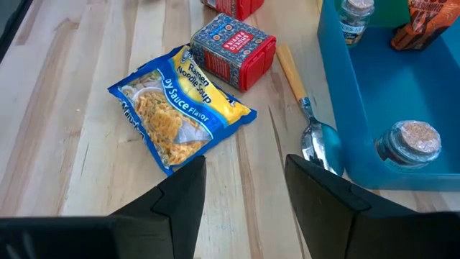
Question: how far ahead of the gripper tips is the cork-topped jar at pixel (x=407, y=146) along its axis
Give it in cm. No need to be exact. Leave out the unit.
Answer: 7

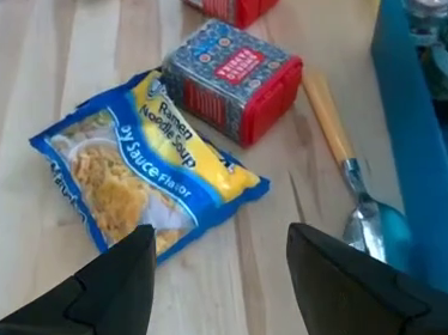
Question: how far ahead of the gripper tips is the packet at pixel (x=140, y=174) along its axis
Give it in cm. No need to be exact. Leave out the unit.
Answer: 14

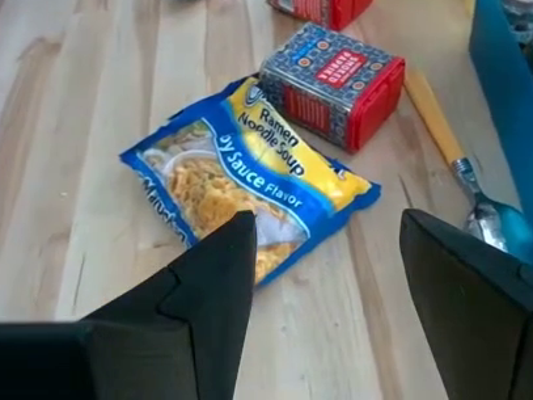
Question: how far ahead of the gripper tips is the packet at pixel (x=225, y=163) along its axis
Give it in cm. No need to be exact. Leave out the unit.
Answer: 15

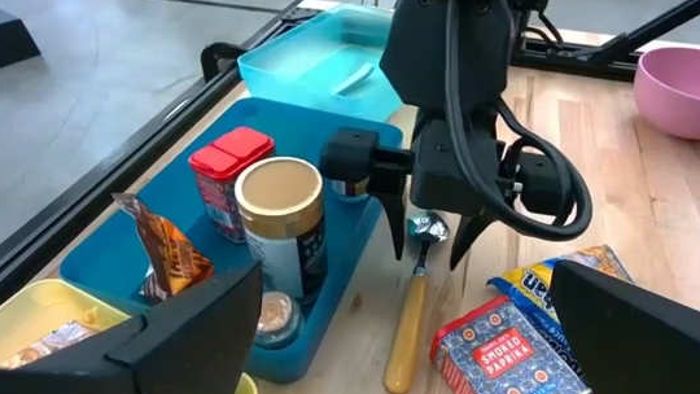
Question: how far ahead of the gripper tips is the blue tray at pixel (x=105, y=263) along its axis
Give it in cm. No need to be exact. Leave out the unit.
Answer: 19

